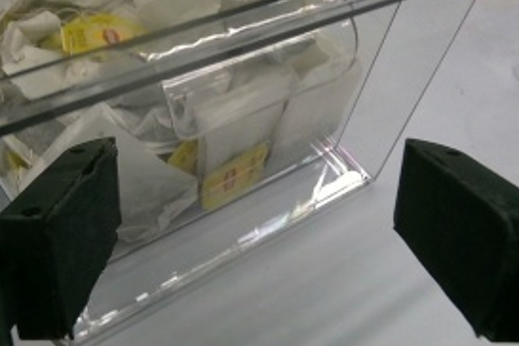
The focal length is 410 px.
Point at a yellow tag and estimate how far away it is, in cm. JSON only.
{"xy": [229, 183], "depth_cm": 17.6}
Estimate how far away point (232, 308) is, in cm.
16.2
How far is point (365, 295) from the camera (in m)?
0.168
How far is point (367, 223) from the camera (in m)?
0.191
